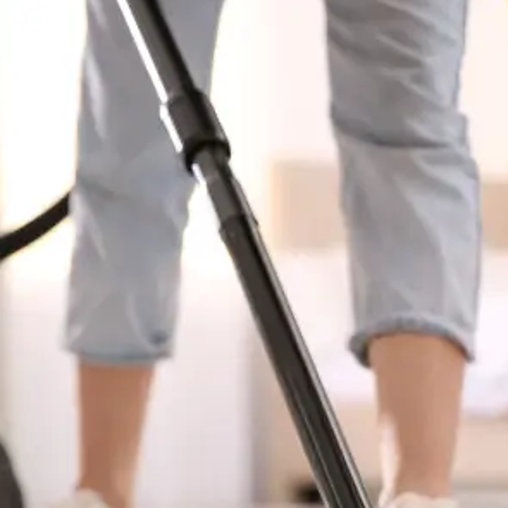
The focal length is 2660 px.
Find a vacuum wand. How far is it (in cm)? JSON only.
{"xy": [241, 243], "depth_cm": 206.1}
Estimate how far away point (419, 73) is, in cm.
234.8
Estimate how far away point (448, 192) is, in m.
2.351
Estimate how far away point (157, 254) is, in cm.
249.6
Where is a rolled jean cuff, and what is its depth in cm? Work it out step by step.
Location: (410, 329)
Edge pixels: (350, 338), (472, 333)
Apparent span = sqrt((472 - 350)^2 + (338 - 333)^2) = 122 px
True span: about 10.7 cm
Distance from the camera = focal length * true span / apparent span = 2660 * 10.7 / 122 = 233.3 cm
